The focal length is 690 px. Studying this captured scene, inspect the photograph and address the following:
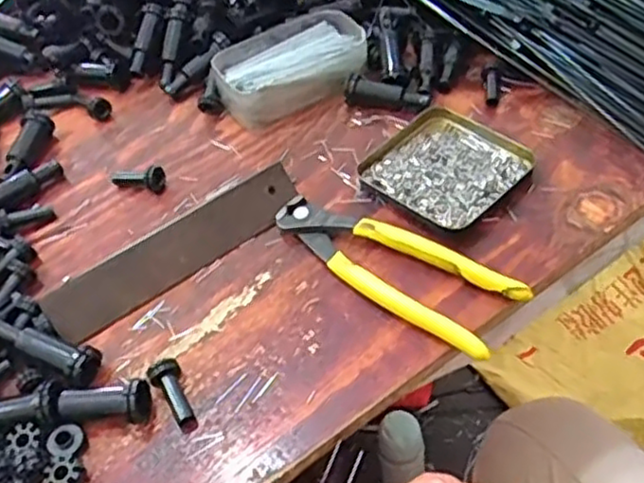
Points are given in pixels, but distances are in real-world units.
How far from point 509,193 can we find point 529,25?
0.498 ft

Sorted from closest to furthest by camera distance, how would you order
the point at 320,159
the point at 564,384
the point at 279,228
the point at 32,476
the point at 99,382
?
1. the point at 32,476
2. the point at 99,382
3. the point at 279,228
4. the point at 320,159
5. the point at 564,384

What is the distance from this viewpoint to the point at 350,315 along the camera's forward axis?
0.420 meters

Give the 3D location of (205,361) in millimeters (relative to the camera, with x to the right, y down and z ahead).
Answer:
(-68, 70, 410)

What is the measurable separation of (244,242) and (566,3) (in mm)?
315

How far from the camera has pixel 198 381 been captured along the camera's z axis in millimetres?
401

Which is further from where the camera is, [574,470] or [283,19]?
[283,19]

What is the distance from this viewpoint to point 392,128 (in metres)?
0.525

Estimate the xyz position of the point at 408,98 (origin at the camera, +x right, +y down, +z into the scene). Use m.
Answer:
(0.066, -0.109, 0.525)

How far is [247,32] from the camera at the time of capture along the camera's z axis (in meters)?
0.578

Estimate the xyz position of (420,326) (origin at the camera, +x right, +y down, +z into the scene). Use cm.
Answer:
(5.8, 4.9, 40.3)

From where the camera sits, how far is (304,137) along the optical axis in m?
0.530

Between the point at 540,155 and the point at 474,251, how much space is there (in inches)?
4.01

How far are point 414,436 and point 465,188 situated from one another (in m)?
0.549

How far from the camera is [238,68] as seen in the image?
55.8 cm

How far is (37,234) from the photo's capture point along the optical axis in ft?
1.632

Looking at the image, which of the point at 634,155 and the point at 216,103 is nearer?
the point at 634,155

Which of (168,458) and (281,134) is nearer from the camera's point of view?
(168,458)

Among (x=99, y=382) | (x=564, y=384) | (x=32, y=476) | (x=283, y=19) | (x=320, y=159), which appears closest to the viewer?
(x=32, y=476)

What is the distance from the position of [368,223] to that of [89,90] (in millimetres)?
293

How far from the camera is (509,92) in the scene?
530 millimetres

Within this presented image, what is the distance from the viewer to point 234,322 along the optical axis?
1.401 ft

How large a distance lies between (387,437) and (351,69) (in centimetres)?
54.6
